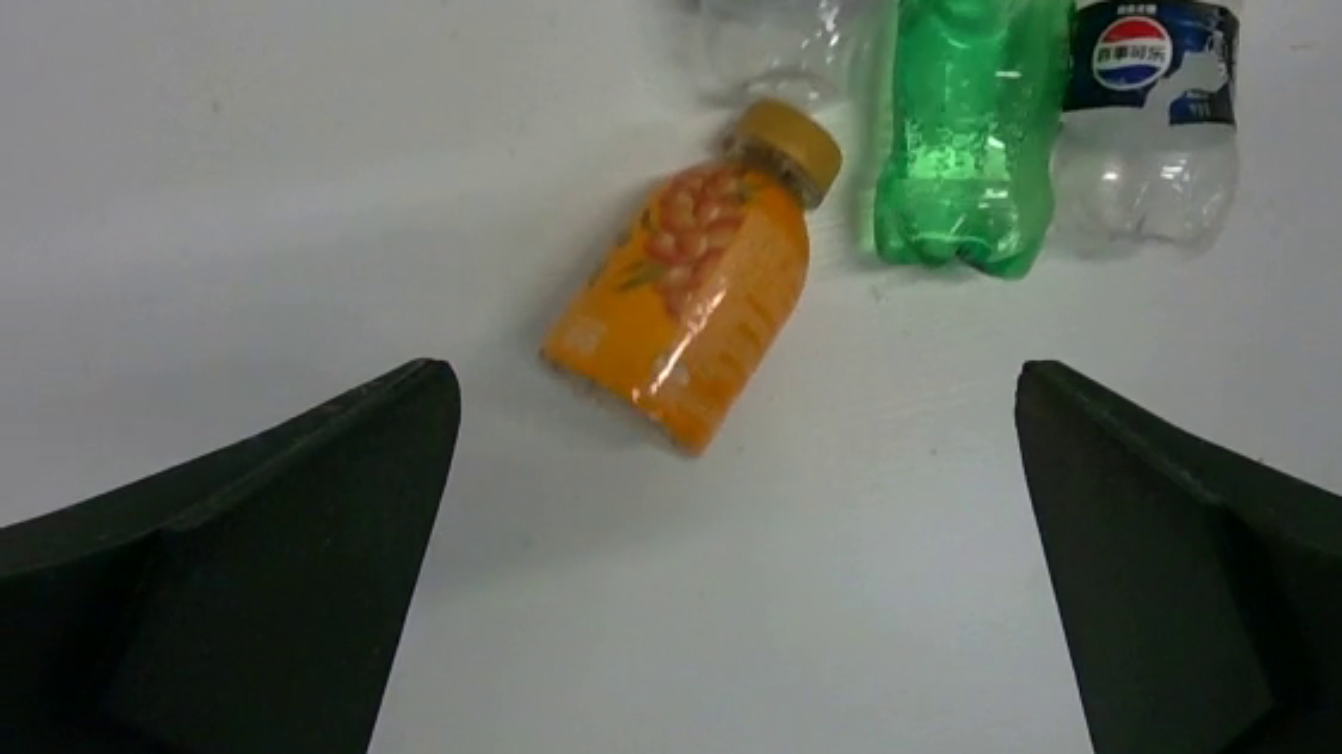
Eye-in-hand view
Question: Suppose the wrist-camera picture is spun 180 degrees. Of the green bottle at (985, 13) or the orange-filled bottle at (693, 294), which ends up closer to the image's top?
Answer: the orange-filled bottle

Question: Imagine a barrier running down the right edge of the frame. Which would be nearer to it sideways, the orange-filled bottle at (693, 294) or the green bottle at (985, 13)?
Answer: the green bottle

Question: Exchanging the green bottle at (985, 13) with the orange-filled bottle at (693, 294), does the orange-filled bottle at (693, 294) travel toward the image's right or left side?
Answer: right

